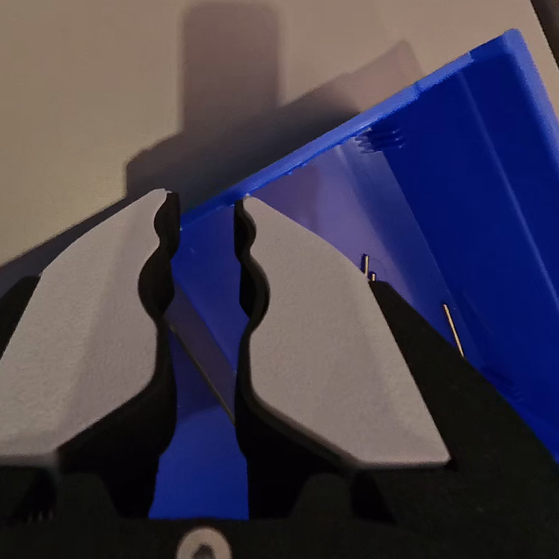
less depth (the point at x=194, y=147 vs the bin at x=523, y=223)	bin at x=523, y=223
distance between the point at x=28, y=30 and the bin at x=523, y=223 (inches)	9
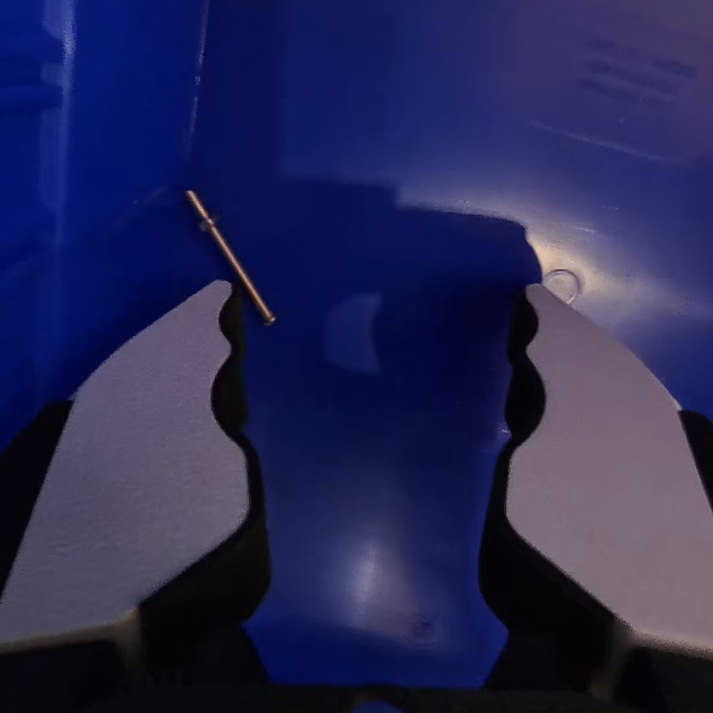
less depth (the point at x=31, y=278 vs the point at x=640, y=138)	point at x=31, y=278
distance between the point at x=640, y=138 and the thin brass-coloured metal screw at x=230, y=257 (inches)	4
